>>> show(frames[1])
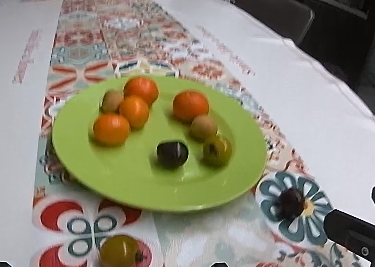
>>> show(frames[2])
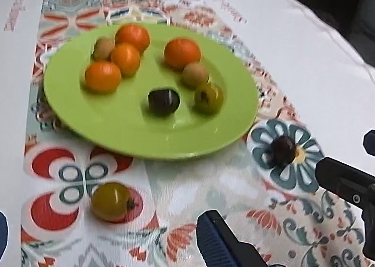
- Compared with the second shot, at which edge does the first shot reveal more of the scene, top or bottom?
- top
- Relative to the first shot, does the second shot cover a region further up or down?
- down
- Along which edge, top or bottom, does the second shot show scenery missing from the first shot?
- bottom
